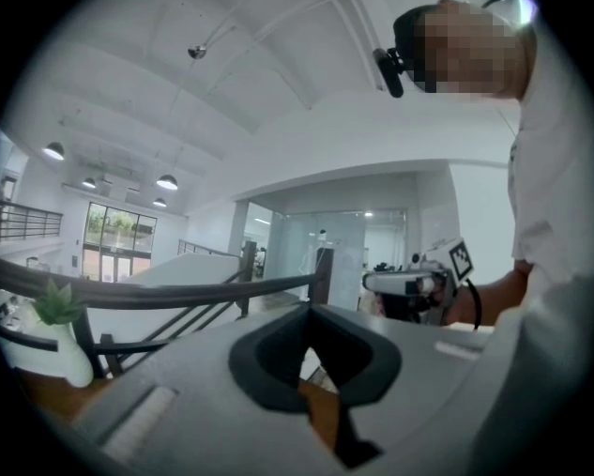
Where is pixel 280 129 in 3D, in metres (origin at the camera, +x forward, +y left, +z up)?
(2.344, 0.353, 2.133)

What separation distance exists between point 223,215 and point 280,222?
1.847m

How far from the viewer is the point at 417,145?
1013 millimetres

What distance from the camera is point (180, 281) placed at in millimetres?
1599

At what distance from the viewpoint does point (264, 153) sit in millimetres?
2472

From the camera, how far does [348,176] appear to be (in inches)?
64.24

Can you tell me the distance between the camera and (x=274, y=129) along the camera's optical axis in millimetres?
2454

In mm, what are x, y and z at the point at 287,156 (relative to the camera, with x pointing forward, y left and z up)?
(2068, 160, 1311)

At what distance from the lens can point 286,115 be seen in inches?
91.41

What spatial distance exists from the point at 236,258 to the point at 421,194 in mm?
3868

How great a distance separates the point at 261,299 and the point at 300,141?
355.0 centimetres

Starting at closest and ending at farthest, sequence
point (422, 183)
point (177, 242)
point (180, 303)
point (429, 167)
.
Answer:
point (180, 303), point (429, 167), point (422, 183), point (177, 242)

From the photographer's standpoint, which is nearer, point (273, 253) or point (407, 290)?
point (407, 290)

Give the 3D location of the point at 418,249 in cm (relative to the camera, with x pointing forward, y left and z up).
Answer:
(243.1, -258.6, -25.4)

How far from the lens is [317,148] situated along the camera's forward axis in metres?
1.745

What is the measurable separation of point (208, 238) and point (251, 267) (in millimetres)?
2528

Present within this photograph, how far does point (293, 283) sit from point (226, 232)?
2947 millimetres

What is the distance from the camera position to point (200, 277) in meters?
1.842

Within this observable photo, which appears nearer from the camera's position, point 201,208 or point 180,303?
point 180,303

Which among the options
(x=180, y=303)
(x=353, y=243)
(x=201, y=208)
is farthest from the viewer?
(x=201, y=208)

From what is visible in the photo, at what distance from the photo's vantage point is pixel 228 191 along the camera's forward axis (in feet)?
10.072

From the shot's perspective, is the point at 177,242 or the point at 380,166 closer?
the point at 380,166

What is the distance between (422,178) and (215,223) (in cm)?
521.7
